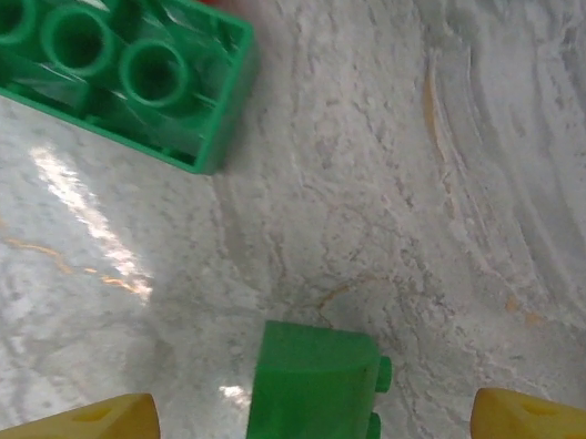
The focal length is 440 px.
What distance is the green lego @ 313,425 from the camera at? About 90 millimetres.
